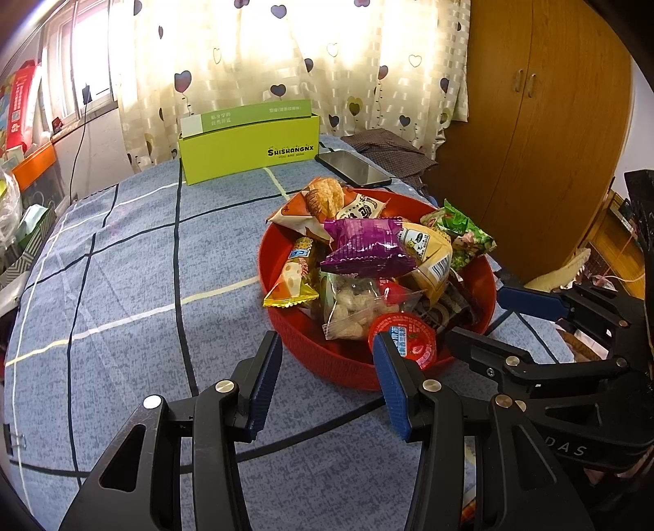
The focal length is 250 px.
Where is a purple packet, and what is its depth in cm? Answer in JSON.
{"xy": [368, 248], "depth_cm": 15.4}
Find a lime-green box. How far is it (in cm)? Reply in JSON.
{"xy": [221, 142], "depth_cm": 37.2}
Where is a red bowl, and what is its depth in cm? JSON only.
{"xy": [343, 362], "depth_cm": 14.4}
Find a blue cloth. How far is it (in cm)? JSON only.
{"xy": [350, 476], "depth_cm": 13.1}
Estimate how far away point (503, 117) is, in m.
0.602
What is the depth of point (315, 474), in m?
0.132
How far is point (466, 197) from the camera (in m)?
0.912
